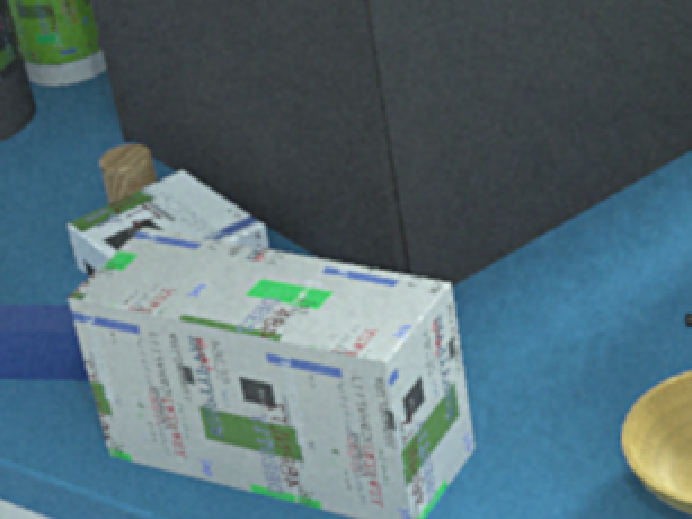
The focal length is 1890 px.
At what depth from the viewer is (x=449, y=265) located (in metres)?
1.005

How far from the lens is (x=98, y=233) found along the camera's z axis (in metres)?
1.055

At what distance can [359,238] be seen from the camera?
39.60 inches

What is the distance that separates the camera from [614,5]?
1.010 m

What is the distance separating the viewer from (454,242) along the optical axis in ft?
3.284

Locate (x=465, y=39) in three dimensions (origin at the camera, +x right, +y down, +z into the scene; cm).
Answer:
(6.0, -11.1, 95.3)

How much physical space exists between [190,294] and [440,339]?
0.384ft

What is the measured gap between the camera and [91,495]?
913mm

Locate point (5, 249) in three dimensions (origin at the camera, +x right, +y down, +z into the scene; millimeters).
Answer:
(-199, -6, 1116)

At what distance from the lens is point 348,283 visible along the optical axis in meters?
0.856

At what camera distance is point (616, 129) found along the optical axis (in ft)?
3.435

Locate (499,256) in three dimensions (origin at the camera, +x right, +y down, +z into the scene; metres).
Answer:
(0.083, -0.002, 1.026)

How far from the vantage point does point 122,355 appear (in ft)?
2.906
